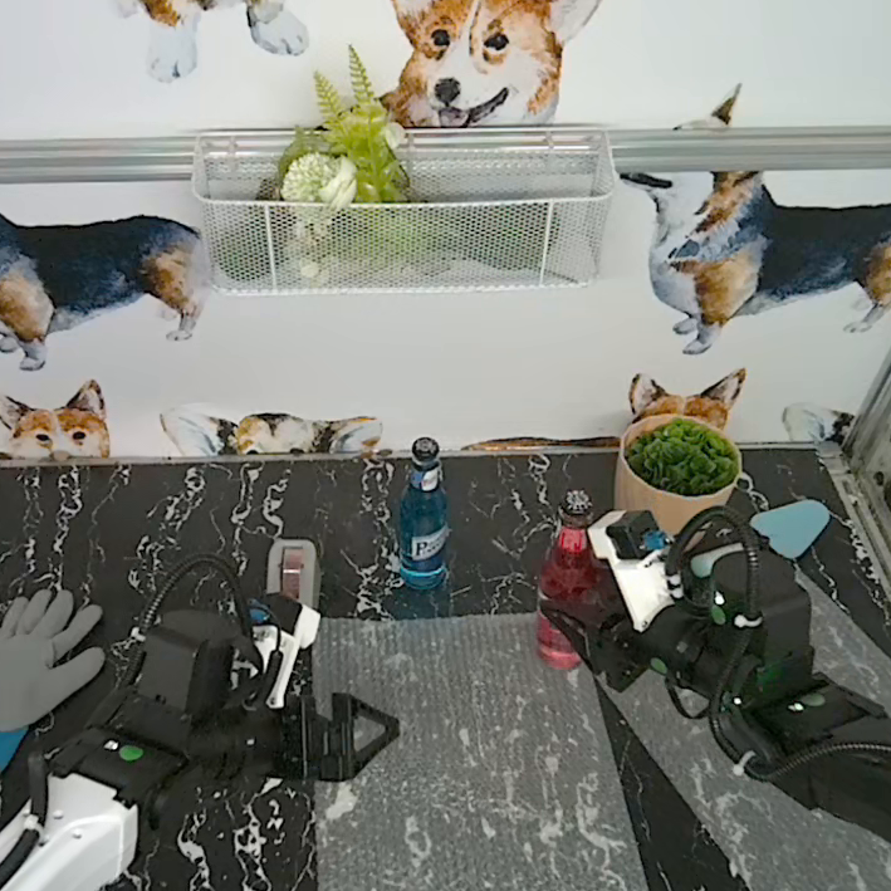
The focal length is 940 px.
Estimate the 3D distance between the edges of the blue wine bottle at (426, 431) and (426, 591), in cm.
21.2
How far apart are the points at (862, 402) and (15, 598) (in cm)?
109.4
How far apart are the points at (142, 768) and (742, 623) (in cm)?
41.4
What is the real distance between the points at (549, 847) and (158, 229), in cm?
76.8
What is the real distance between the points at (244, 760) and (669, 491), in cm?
59.4
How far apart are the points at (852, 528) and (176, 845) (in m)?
0.880
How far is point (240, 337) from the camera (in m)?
1.160
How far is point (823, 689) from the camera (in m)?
0.676
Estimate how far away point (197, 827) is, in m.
0.920
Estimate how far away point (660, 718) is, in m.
0.991
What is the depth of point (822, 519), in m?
1.144
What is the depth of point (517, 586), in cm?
111.0
